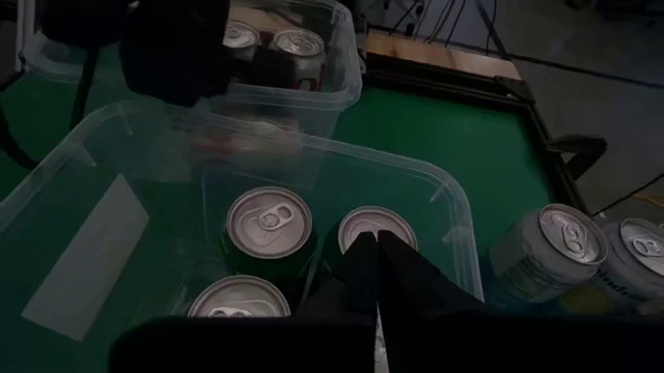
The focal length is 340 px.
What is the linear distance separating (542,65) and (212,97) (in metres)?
3.041

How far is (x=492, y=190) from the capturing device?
0.452m

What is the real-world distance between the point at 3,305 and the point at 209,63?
0.589 ft

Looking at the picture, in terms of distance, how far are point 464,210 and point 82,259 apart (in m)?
0.251

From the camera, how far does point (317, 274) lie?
0.239 meters

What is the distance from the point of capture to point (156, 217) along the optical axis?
0.295 meters

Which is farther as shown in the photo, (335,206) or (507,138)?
(507,138)

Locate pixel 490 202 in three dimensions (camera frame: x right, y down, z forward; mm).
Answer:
(201, 20, 438)

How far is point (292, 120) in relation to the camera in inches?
11.92

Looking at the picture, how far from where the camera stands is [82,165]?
20.7cm

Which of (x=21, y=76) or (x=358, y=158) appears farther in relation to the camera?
(x=21, y=76)

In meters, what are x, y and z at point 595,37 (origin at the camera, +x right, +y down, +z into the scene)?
(2.428, -1.401, 3.134)

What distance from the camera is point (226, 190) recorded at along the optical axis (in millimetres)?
283

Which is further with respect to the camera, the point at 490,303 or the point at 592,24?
the point at 592,24

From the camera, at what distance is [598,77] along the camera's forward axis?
8.667 ft

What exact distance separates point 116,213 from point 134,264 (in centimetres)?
5.9

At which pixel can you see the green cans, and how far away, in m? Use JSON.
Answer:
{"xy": [269, 225], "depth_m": 0.216}

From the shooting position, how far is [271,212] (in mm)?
221
